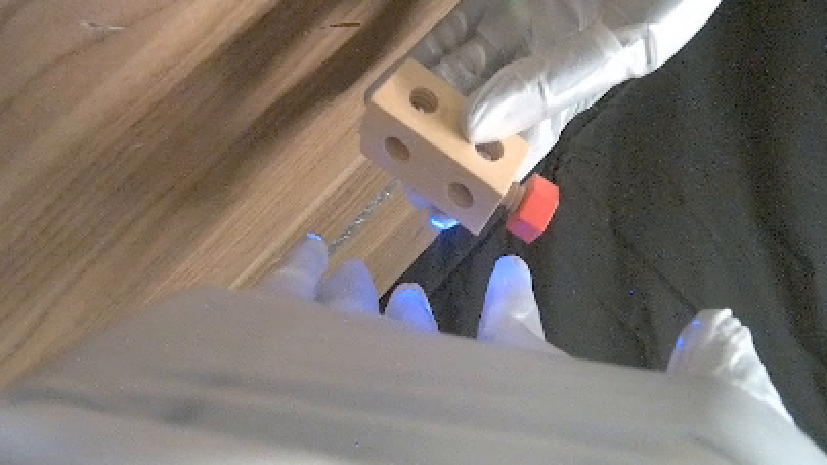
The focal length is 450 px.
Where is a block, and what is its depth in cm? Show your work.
Pixel: (441, 140)
Edges: (371, 95), (507, 194)
Apparent size = √((507 - 371)² + (194 - 95)²) = 168 px
Actual size ≈ 7.0 cm
Depth = focal length × actual size / apparent size = 450 × 7.0 / 168 = 18.8 cm
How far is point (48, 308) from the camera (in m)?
0.216
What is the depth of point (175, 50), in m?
0.180
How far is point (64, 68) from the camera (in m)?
0.155
